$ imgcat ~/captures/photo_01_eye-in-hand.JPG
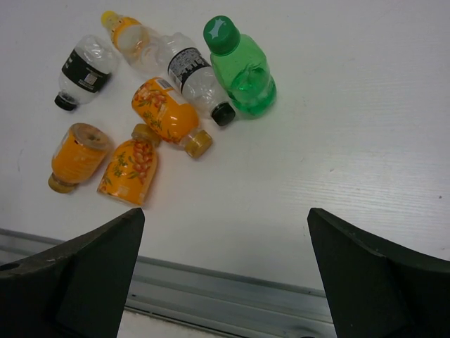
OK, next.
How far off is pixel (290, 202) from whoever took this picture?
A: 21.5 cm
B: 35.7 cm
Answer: B: 35.7 cm
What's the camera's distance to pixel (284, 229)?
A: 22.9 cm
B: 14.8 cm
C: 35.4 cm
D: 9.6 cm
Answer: C: 35.4 cm
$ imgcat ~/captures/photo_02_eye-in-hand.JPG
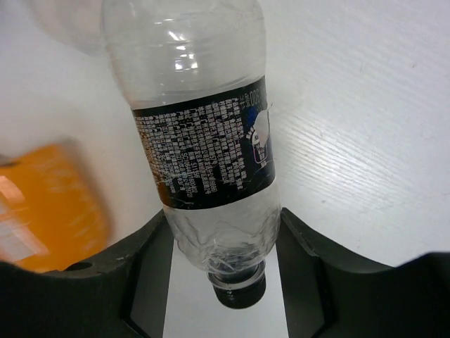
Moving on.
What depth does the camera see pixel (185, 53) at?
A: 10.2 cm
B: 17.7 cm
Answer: A: 10.2 cm
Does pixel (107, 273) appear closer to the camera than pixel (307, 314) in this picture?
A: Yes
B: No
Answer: A: Yes
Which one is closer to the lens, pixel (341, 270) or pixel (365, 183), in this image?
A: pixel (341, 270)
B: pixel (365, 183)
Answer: A: pixel (341, 270)
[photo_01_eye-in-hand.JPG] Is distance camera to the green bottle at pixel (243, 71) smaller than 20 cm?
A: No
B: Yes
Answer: A: No
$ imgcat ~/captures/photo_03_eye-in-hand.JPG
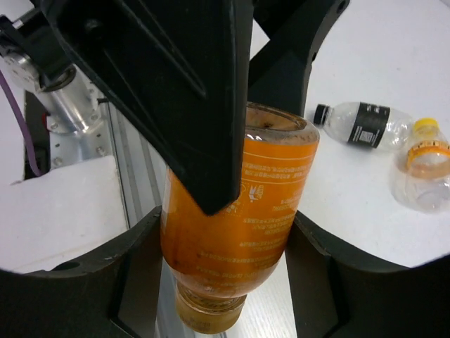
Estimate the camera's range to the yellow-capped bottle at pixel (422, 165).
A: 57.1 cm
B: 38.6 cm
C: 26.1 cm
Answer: B: 38.6 cm
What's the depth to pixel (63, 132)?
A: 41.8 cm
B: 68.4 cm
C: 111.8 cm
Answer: A: 41.8 cm
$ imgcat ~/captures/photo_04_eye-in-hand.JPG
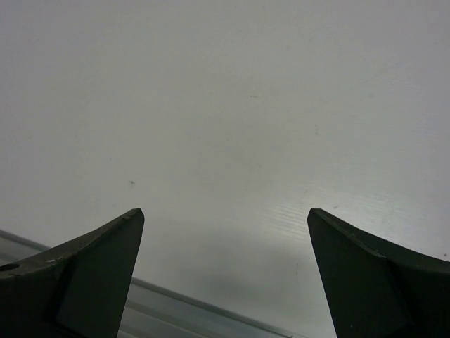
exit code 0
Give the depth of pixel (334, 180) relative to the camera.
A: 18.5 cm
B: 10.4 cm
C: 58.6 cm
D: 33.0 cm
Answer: D: 33.0 cm
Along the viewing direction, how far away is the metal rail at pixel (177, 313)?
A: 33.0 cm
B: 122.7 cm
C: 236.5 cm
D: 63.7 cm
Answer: A: 33.0 cm
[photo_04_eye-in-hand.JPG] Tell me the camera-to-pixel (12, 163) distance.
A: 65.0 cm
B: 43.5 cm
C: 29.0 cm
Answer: B: 43.5 cm
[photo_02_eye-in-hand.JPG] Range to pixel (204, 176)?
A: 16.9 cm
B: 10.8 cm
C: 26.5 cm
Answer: B: 10.8 cm
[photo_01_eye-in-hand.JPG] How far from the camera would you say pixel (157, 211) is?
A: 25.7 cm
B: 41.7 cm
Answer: B: 41.7 cm
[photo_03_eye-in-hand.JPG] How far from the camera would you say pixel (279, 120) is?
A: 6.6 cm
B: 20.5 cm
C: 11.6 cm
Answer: C: 11.6 cm
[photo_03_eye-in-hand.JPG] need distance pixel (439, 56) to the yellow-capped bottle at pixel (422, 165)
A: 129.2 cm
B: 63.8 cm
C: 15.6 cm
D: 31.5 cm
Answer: D: 31.5 cm
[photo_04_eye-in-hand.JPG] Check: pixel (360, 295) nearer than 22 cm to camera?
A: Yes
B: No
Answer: A: Yes
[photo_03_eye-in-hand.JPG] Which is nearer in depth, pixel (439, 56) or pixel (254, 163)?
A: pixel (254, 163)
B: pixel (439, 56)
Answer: A: pixel (254, 163)
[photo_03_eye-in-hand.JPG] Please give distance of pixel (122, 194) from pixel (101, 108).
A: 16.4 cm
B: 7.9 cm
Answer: A: 16.4 cm
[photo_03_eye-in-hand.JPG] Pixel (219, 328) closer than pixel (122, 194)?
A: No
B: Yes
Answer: B: Yes
